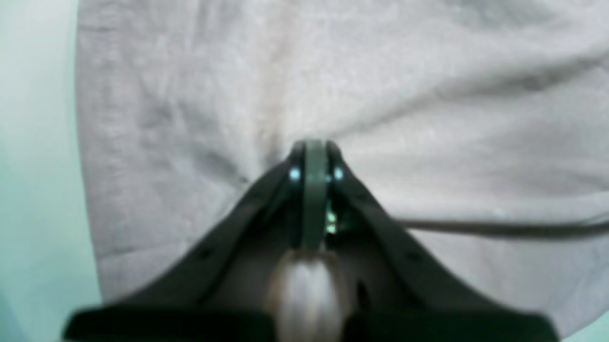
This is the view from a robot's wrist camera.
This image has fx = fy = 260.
how far the surface at x=290, y=213 from the surface at x=168, y=51
A) 21 centimetres
B) 10 centimetres
B) 10 centimetres
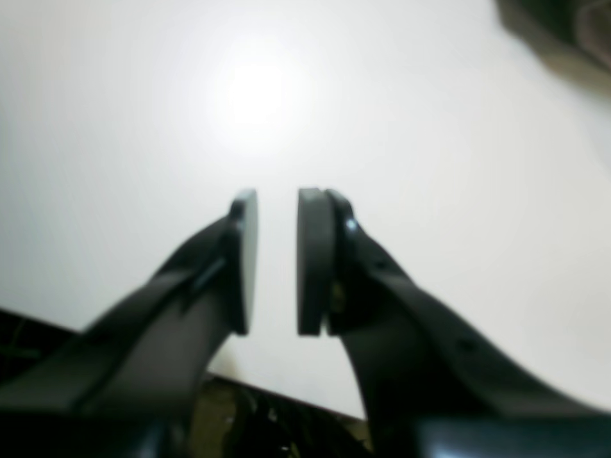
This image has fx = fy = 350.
how far the surface at x=285, y=351 from the surface at x=382, y=320
A) 14 centimetres
B) 8 centimetres
A) 14 centimetres
